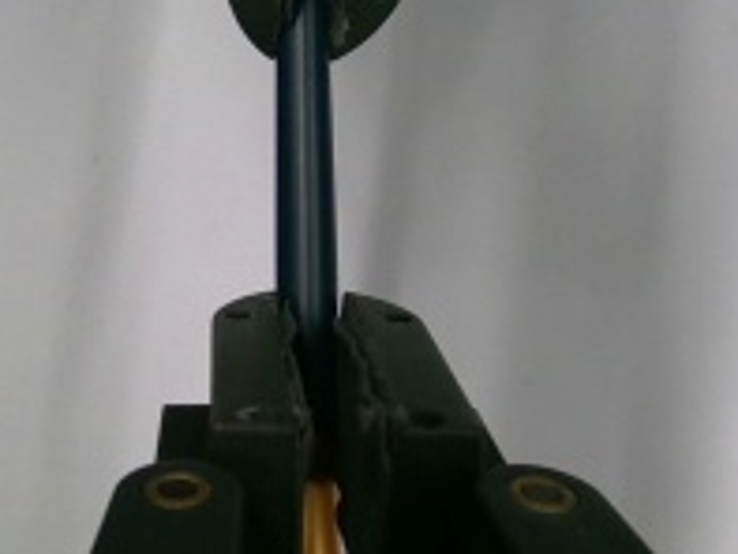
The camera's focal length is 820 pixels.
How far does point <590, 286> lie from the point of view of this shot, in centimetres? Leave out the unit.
20.8

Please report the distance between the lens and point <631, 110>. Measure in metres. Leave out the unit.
0.217

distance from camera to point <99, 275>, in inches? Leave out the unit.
7.1

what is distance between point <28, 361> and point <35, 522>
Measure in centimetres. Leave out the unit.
3.6

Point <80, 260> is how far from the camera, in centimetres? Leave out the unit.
18.0

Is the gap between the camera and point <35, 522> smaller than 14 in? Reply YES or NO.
YES

